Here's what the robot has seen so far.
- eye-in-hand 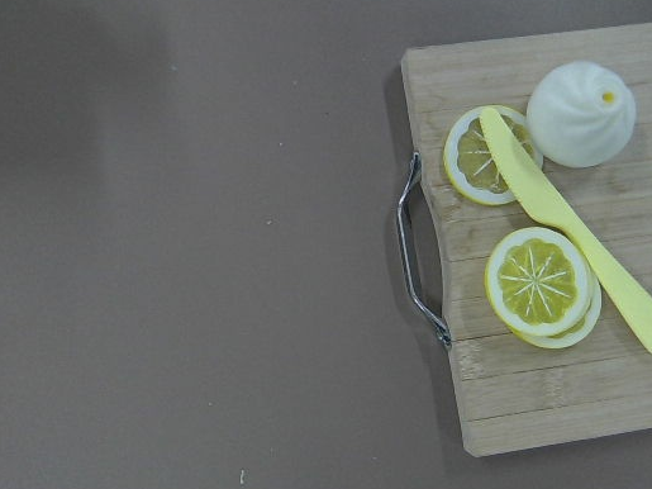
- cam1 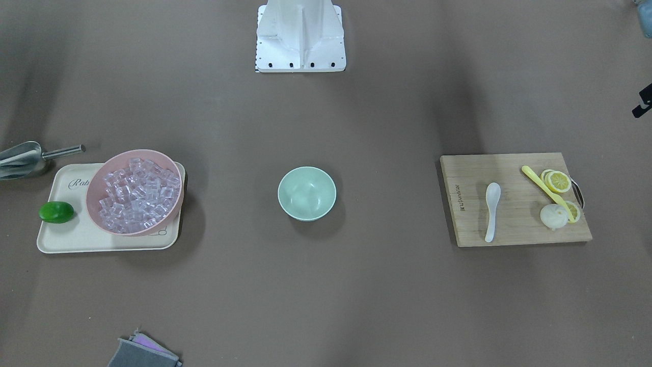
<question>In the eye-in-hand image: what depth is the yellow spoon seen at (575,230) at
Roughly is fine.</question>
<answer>33cm</answer>
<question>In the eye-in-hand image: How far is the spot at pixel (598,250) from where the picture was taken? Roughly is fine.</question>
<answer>33cm</answer>
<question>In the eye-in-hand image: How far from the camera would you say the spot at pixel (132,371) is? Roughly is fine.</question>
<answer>33cm</answer>
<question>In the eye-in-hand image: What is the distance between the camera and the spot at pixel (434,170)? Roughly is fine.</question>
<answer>34cm</answer>
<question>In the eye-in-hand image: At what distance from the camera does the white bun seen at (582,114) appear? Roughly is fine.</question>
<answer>32cm</answer>
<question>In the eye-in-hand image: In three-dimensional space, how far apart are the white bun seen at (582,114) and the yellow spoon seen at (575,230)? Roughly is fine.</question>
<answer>6cm</answer>
